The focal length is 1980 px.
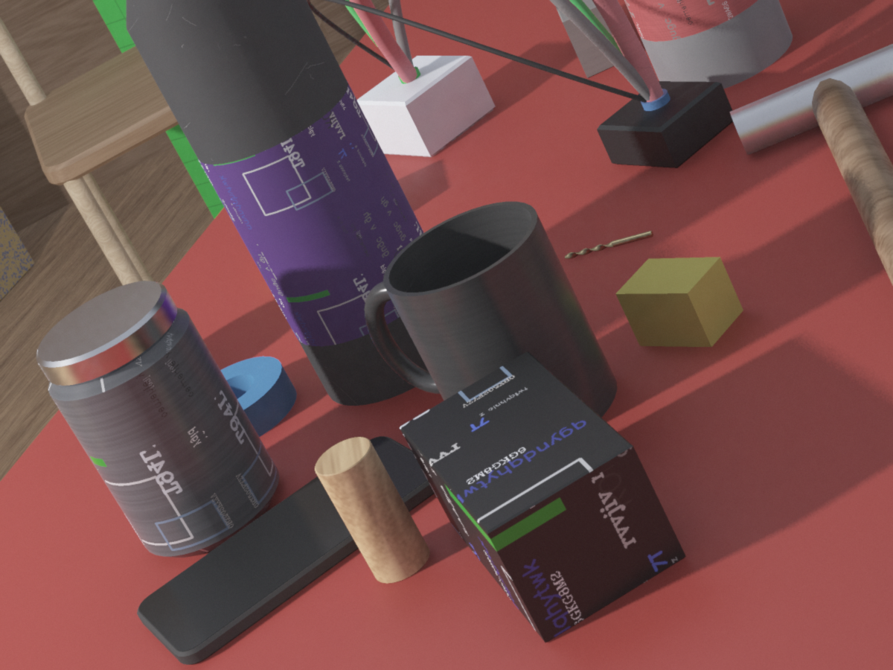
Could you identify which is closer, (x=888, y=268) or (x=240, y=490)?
(x=888, y=268)

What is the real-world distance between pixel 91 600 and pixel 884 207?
0.443m

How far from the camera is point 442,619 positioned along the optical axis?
85.8cm

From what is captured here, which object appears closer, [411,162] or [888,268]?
[888,268]

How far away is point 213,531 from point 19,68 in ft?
7.075

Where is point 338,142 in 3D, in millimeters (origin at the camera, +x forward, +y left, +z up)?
(1010, 55, 98)

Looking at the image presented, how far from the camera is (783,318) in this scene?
950 millimetres

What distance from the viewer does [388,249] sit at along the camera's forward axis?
1035 mm

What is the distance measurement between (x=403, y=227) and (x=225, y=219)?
0.400 meters

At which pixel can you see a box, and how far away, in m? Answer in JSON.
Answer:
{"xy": [543, 494], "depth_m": 0.790}

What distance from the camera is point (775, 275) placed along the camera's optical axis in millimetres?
990

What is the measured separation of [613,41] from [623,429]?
0.311 meters

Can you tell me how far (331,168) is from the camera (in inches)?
39.73

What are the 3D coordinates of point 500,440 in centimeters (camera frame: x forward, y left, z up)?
(84.3, -2.3, -4.5)

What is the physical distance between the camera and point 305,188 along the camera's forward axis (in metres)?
1.007

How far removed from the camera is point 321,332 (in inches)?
41.32

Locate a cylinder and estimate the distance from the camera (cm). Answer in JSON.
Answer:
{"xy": [372, 510], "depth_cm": 88.3}

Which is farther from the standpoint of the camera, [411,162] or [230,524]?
[411,162]

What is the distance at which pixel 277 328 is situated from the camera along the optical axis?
47.62 inches
